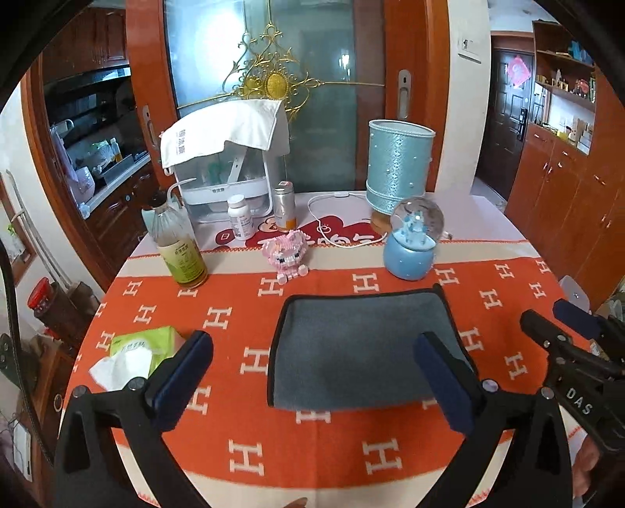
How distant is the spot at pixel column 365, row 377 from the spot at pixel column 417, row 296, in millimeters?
175 mm
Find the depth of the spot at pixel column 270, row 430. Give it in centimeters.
26 cm
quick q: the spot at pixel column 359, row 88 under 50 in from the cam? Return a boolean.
true
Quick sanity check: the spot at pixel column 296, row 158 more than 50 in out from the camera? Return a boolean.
false
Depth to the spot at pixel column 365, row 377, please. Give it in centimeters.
29 cm
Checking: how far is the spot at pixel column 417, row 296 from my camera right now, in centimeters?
39 cm
